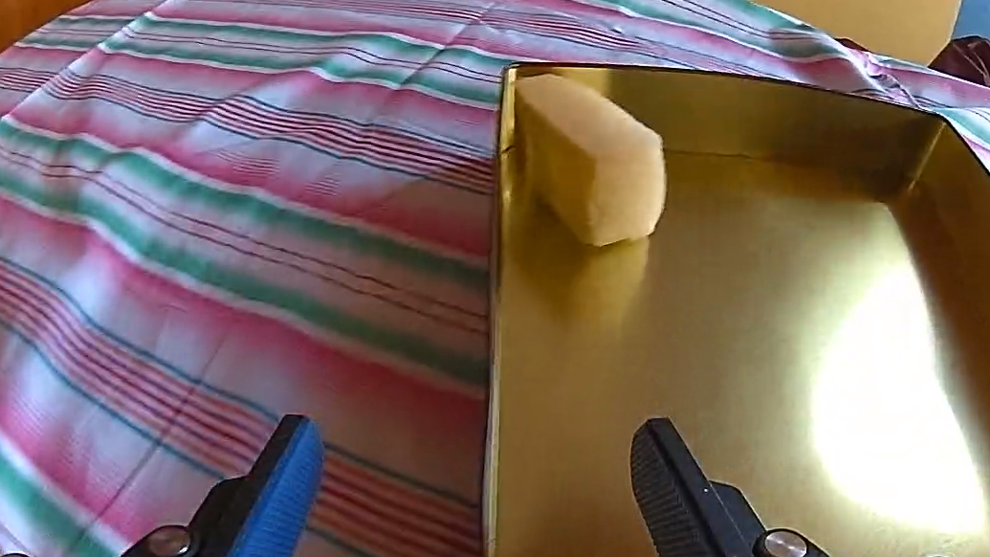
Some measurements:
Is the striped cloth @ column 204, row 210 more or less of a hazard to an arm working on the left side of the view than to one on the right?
More.

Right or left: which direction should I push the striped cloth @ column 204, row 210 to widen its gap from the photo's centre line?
Left.

